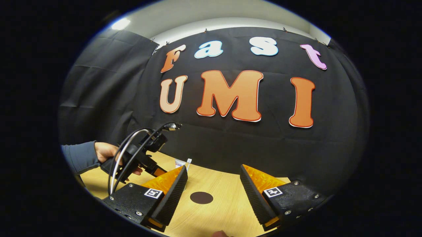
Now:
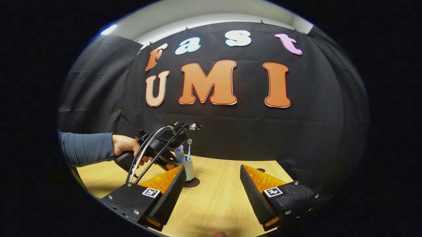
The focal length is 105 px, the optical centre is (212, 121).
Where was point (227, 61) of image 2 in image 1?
[254, 72]
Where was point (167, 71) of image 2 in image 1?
[185, 76]
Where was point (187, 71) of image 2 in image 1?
[208, 79]
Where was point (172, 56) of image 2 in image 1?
[191, 60]
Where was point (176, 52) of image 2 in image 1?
[196, 55]
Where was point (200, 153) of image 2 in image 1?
[213, 167]
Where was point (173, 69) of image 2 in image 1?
[192, 74]
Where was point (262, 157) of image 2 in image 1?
[275, 174]
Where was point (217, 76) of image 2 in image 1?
[241, 88]
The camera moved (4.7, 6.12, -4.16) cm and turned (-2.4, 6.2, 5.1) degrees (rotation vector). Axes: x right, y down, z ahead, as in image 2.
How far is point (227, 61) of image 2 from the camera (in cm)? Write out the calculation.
Same point in image 1: (254, 72)
Lens distortion: too large to triangulate
Depth ≈ 48.9 cm
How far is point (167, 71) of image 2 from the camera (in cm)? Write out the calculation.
Same point in image 1: (185, 76)
Lens distortion: too large to triangulate
Depth ≈ 60.7 cm
